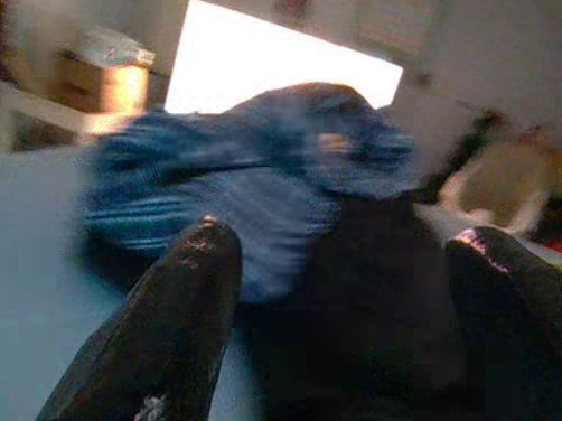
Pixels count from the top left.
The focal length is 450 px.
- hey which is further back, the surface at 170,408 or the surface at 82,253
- the surface at 82,253
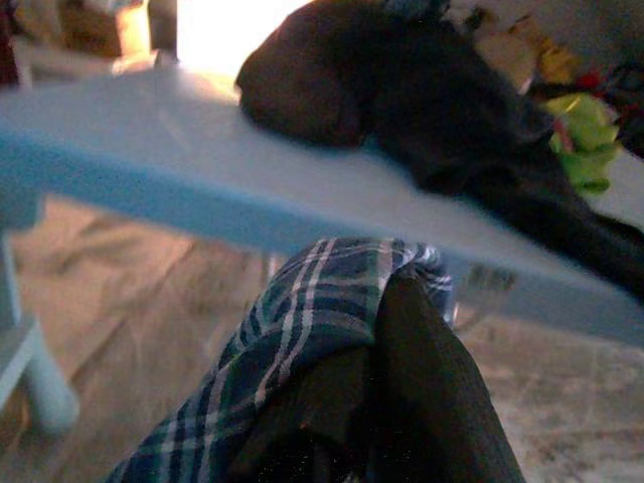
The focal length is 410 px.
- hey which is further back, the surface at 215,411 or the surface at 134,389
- the surface at 134,389
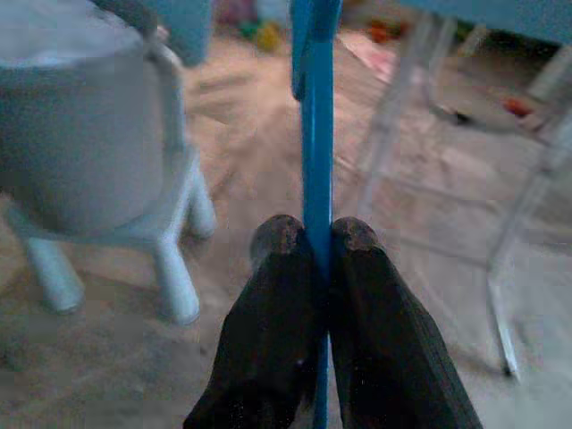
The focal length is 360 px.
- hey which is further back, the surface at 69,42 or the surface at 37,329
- the surface at 37,329
